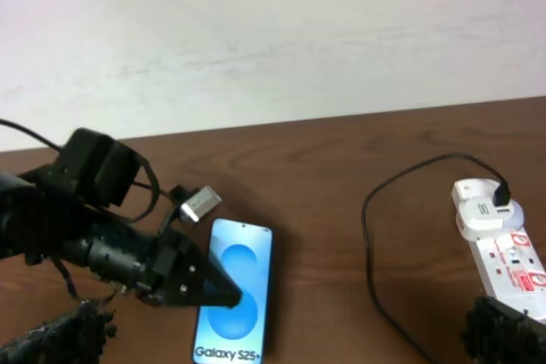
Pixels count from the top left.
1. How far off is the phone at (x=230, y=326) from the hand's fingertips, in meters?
0.305 meters
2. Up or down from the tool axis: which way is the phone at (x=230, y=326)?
down
